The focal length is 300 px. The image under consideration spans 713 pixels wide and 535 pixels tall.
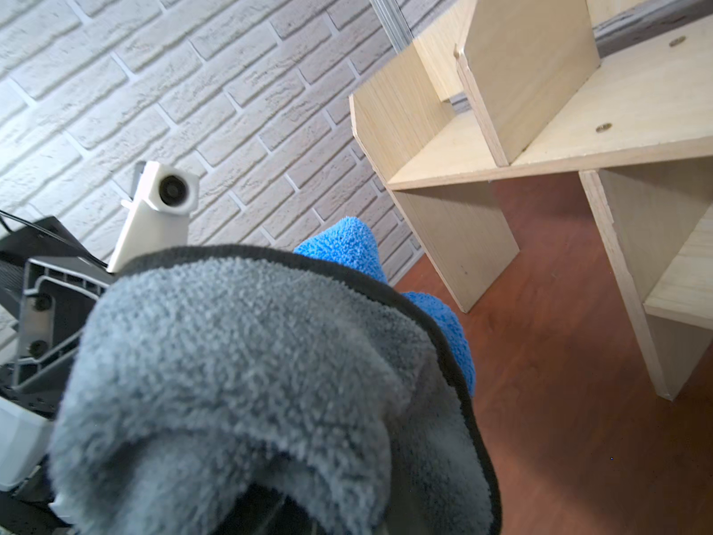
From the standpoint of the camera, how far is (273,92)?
62.8cm

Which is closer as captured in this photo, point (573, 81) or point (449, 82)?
point (573, 81)

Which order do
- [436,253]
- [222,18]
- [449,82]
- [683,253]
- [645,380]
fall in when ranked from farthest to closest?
1. [222,18]
2. [436,253]
3. [449,82]
4. [645,380]
5. [683,253]

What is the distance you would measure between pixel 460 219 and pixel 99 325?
485mm

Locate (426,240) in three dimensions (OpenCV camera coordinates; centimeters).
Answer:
(10.9, -3.9, 47.0)

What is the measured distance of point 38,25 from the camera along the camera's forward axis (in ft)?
1.544

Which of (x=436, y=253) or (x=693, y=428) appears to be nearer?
(x=693, y=428)

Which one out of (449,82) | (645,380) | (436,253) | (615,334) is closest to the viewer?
(645,380)

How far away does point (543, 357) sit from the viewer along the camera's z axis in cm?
38.0

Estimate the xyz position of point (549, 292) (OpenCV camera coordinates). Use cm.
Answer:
(28.3, 3.5, 44.5)

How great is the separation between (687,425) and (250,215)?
0.689 meters

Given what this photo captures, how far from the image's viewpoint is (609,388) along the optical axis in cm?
31.4

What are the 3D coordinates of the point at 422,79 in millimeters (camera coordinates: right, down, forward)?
(95, -253, 433)

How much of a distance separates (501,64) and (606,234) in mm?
140

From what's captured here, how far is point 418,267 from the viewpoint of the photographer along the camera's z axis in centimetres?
71.4

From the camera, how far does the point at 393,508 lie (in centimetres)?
6.4

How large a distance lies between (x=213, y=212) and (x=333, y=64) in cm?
40.5

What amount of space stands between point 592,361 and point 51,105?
86.7 centimetres

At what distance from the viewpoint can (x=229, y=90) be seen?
1.951 ft

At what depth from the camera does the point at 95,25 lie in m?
0.497

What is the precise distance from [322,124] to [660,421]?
2.270ft

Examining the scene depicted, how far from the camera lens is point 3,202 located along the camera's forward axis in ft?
1.617

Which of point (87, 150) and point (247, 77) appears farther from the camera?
point (247, 77)
